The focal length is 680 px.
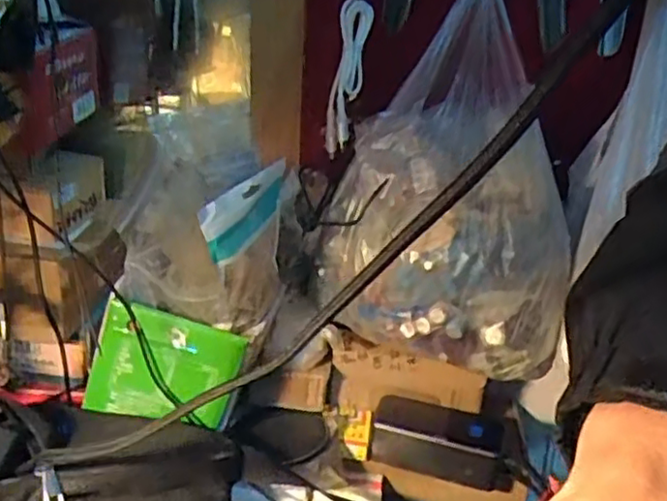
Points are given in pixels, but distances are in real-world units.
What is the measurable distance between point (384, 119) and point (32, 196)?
34.1 cm

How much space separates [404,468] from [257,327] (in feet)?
0.752

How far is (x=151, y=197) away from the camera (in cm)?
53.7

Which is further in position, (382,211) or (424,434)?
(424,434)

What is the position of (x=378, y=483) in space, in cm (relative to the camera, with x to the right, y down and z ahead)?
(4.5, 23.5, 69.2)

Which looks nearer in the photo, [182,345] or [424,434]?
[182,345]

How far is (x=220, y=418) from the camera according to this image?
0.630m

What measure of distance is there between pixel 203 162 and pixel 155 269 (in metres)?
0.153

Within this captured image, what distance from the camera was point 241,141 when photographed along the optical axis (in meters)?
0.723

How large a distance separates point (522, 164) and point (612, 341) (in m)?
0.303

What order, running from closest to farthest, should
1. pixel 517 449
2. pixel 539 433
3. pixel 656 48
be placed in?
pixel 656 48
pixel 517 449
pixel 539 433

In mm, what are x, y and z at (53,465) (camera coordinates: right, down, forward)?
(-213, 163, 519)

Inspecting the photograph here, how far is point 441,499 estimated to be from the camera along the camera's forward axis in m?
0.708

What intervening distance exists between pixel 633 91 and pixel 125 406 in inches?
20.86

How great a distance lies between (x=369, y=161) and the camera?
1.920ft

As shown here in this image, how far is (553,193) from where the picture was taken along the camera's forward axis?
57.5cm

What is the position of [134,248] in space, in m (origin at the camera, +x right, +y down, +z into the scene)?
(-0.168, -0.002, 0.570)

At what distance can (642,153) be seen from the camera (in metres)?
0.566

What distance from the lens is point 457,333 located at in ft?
1.868

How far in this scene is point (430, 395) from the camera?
2.375 feet

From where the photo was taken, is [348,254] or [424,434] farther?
[424,434]

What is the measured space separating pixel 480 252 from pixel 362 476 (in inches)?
11.27

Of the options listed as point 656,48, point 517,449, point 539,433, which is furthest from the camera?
point 539,433
